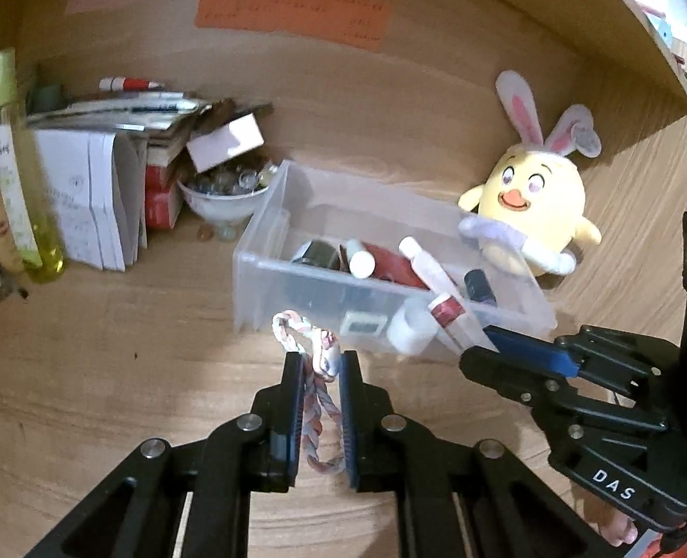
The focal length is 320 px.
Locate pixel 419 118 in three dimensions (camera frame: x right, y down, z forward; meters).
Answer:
(0.101, -0.205, 0.364)

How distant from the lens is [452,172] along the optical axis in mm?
426

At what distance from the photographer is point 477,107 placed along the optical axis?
360 millimetres

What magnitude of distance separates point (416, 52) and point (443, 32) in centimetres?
4.7

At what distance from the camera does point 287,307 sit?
21.8 centimetres

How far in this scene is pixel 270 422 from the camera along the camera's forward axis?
3.13 inches

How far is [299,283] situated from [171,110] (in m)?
0.18

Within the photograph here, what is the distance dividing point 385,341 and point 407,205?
0.16m

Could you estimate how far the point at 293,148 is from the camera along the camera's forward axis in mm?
364

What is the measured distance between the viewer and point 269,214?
0.26 metres

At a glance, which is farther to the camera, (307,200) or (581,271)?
(581,271)

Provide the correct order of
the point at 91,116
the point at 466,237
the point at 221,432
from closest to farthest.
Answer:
the point at 221,432, the point at 91,116, the point at 466,237

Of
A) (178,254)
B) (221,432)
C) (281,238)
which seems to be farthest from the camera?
(281,238)

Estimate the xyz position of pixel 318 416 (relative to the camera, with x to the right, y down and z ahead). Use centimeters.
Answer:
(-0.9, 5.5, 11.9)

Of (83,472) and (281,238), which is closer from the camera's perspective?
(83,472)

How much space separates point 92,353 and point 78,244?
11.2 centimetres

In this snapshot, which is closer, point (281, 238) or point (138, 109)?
point (138, 109)

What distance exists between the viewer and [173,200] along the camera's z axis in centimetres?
27.9

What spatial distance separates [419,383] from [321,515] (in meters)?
0.13

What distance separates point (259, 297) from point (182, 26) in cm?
30.8

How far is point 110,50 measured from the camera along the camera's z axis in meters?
0.21

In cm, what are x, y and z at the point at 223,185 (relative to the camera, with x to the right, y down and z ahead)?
(-11.4, -8.9, 27.9)

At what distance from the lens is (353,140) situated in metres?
0.37
